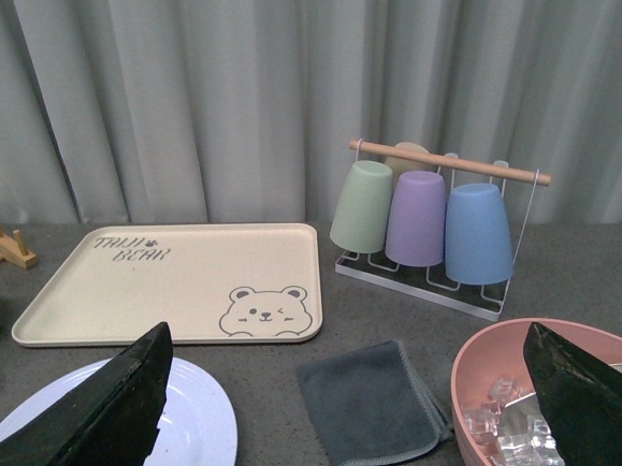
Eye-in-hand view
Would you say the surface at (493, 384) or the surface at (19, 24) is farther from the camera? the surface at (19, 24)
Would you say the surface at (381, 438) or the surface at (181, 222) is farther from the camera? the surface at (181, 222)
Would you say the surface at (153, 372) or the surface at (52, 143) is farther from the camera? the surface at (52, 143)
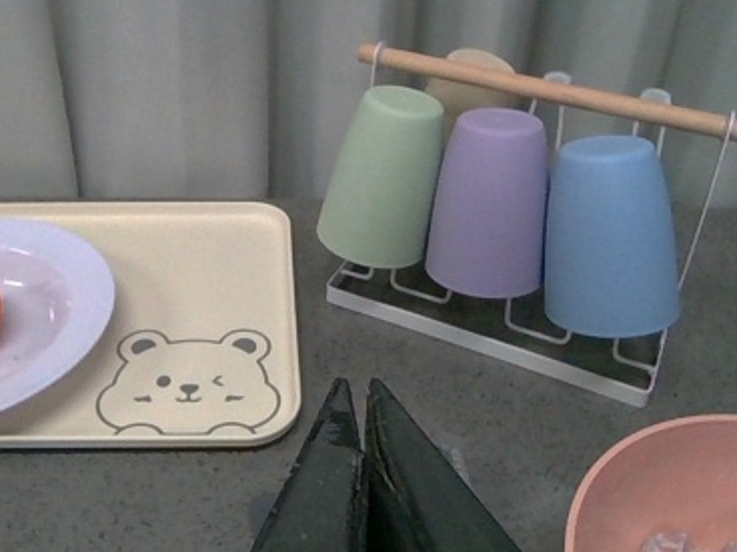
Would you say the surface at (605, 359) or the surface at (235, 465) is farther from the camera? the surface at (605, 359)
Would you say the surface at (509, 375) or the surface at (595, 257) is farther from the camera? the surface at (509, 375)
